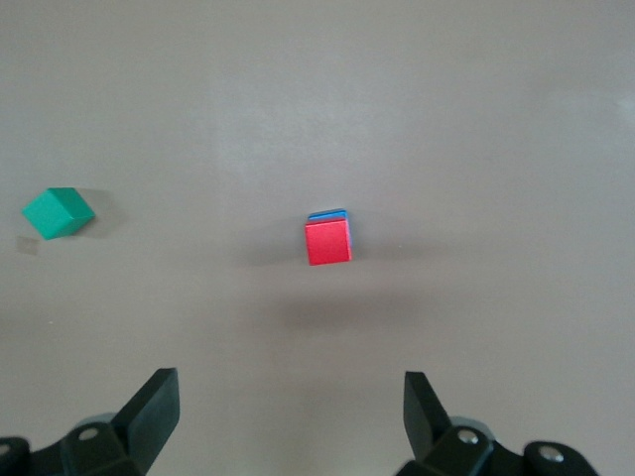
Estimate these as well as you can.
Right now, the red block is 29.0 centimetres from the gripper tips.
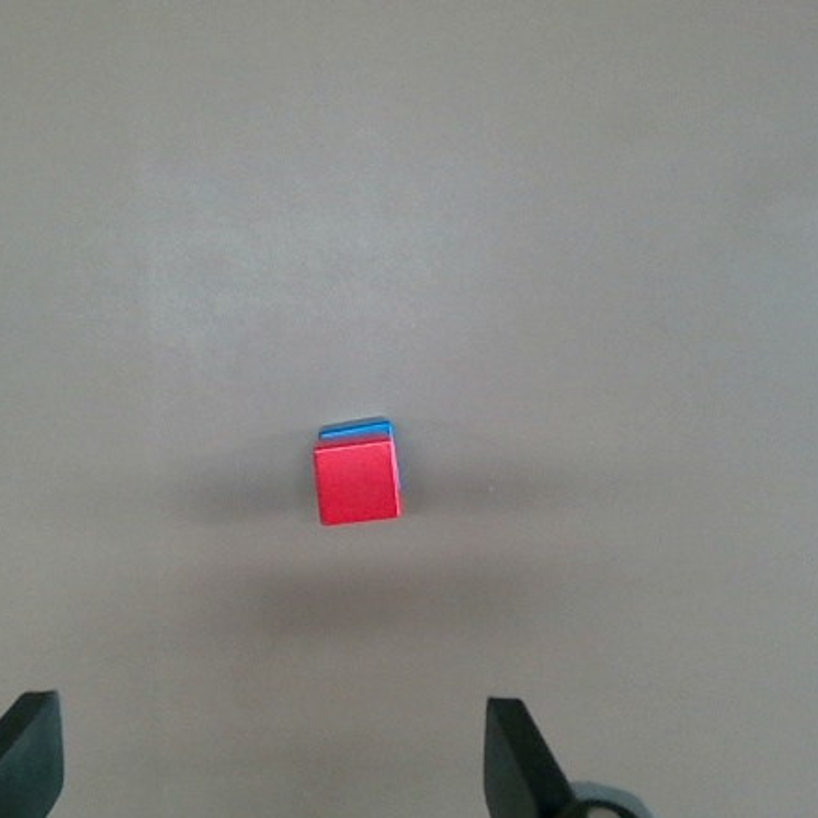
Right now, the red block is 28.4 centimetres from the gripper tips.
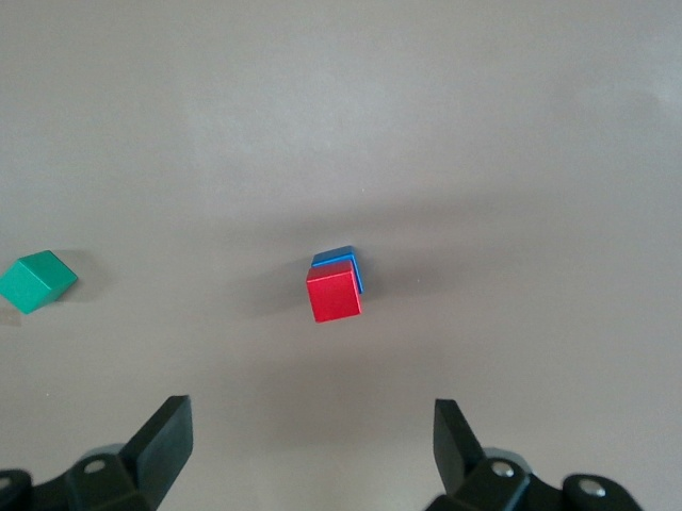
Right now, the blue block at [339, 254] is 32.0 centimetres from the gripper tips.
